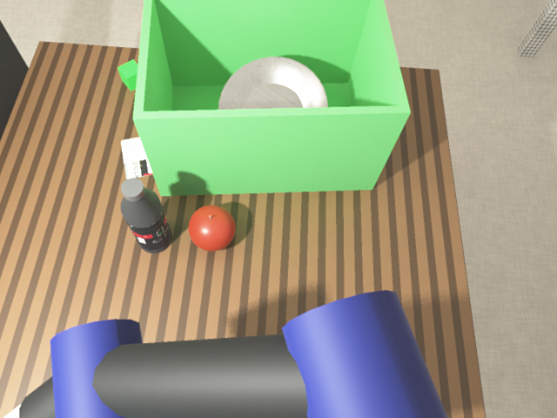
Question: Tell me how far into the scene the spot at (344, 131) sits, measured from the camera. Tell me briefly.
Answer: Looks like 67.5cm.

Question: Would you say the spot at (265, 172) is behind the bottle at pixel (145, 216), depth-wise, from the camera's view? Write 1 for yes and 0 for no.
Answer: 1

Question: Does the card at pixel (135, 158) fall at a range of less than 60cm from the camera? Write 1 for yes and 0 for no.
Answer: 0

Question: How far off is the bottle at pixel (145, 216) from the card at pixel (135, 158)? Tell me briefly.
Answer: Close to 23.0cm.

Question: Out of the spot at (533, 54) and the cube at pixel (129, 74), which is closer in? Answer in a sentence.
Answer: The cube at pixel (129, 74) sits closer.

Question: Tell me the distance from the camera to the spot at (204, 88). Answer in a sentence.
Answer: Its depth is about 92.1cm.

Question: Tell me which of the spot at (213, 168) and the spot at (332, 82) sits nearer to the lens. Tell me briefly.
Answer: The spot at (213, 168), it seems.

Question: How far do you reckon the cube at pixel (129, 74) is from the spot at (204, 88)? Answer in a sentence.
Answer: The distance is about 14.8cm.

